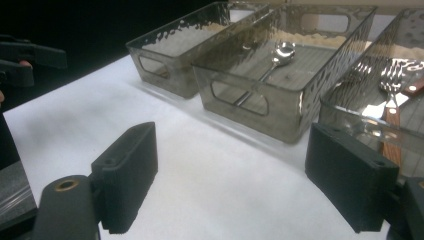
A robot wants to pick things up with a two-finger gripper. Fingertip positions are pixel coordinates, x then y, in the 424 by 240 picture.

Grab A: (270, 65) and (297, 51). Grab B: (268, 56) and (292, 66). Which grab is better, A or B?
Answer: A

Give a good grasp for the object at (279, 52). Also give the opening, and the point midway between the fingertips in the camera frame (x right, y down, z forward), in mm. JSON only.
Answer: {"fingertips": [[271, 66], [296, 50]], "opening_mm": 71, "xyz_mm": [131, -111, 392]}

